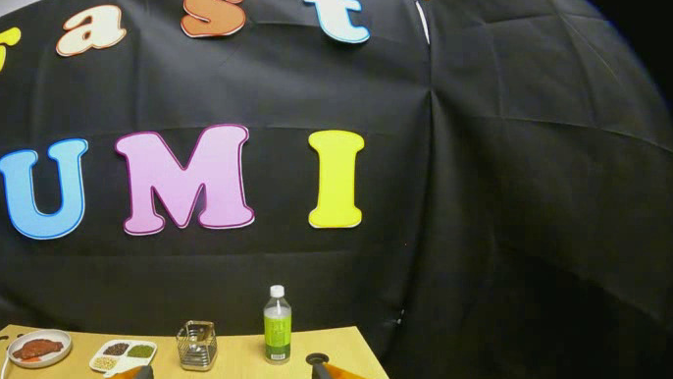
Let me know whether point column 398, row 214 is farther from the camera than 2 m. Yes or no?
Answer: No.
Please report the distance between the lens and point column 431, row 147. (Unit: m) Tell me briefly.
Answer: The depth of point column 431, row 147 is 1.040 m.
Report the point-to-point distance between point column 195, row 18 and point column 364, row 194. (Unit: m) Tell me briefly.
Answer: Point column 364, row 194 lies at a distance from point column 195, row 18 of about 0.801 m.
Straight-line distance, point column 398, row 214 to point column 431, row 147, in m? Tell me briefly.
Answer: The distance of point column 398, row 214 from point column 431, row 147 is about 0.278 m.
point column 195, row 18 further than 1.8 m from cam
Yes or no?
Answer: No.
Point column 364, row 194 is how far from the camera, in m? Tell me briefly.
Answer: Point column 364, row 194 is at a depth of 0.960 m.
